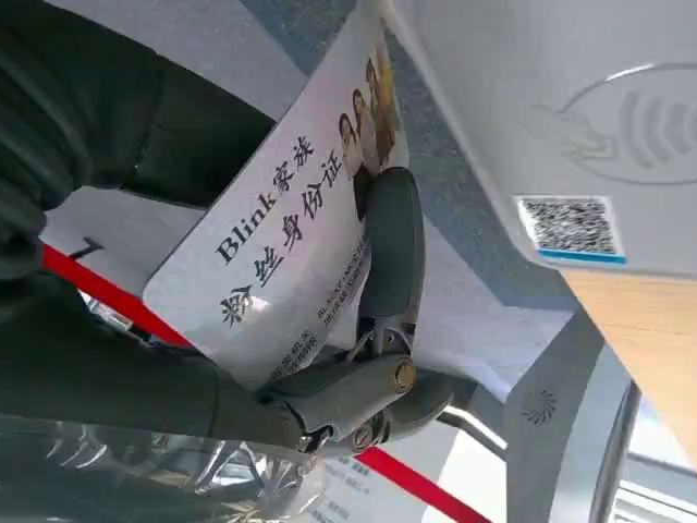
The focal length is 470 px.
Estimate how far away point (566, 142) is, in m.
0.09
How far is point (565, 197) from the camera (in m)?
0.11
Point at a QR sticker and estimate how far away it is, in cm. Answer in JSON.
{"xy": [569, 224], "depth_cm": 11.3}
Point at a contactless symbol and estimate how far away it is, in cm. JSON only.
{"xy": [659, 120], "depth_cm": 8.0}
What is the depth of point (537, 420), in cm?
117.3
